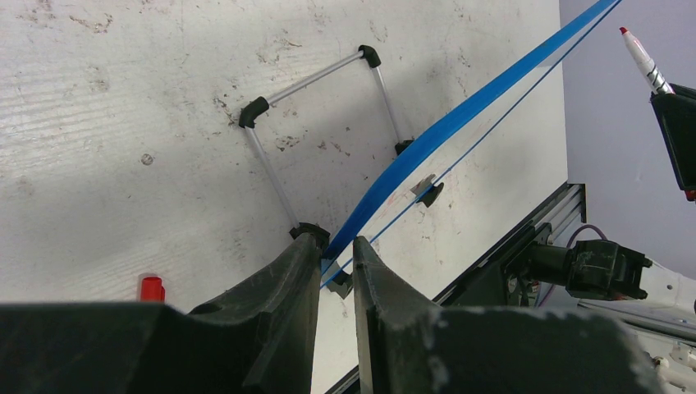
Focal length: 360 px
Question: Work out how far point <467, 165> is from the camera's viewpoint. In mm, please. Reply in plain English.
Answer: I'd estimate 461 mm.

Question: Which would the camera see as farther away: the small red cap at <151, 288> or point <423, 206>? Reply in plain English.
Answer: The farther one is point <423, 206>.

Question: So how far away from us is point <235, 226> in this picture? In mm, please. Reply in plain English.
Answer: 255 mm from the camera.

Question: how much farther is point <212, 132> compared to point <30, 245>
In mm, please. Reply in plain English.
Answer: 59 mm more distance.

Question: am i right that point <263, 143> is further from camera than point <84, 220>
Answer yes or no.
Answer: Yes.

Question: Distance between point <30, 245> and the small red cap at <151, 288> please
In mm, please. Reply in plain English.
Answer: Estimated: 63 mm.

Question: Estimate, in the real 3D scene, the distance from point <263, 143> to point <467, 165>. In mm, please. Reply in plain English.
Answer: Approximately 294 mm.

